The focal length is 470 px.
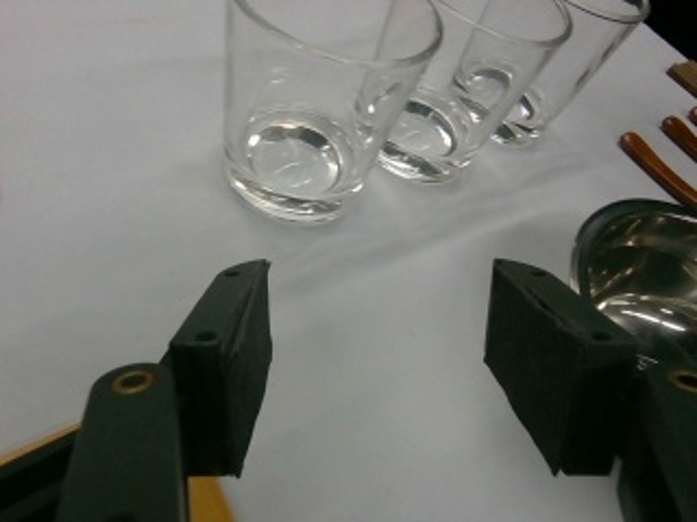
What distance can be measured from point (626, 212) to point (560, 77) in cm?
8.5

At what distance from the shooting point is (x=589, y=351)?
6.9 centimetres

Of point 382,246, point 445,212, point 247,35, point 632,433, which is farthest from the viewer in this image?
point 445,212

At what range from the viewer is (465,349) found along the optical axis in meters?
0.20

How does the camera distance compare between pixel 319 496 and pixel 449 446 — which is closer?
pixel 319 496

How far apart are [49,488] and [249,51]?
5.04 inches

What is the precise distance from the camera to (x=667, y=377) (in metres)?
0.07

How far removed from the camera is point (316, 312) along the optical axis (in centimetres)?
18.6

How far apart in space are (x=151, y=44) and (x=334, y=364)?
0.637 ft

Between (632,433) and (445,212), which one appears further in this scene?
(445,212)

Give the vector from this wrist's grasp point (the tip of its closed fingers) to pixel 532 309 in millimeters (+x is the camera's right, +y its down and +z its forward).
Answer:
(24, 1, -31)

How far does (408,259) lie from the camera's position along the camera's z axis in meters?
0.21

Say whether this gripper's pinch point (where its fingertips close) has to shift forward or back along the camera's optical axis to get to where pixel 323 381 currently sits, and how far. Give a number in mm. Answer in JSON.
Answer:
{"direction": "forward", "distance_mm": 57}

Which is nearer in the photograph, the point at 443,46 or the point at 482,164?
the point at 443,46

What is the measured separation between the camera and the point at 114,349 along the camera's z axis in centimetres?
15.7

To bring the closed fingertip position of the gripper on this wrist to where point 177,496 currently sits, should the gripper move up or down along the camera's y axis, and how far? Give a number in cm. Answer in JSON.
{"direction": "down", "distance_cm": 1.6}

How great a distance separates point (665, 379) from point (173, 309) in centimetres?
14.9

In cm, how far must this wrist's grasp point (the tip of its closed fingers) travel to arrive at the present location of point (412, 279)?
9.7

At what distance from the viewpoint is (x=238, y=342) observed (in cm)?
7.5

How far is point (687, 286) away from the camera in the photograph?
223 mm

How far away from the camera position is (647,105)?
365 millimetres

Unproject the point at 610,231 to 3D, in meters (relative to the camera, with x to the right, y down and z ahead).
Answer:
(0.110, -0.012, 0.199)

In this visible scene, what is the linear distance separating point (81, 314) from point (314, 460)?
9.4cm

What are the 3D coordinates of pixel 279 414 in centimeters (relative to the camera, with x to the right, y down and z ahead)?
(-2.3, 5.2, 16.0)

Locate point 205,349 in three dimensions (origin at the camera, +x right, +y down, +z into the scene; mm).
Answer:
(-21, 13, 68)

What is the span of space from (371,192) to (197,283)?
96 mm

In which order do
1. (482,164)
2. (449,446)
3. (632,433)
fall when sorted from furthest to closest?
(482,164)
(449,446)
(632,433)
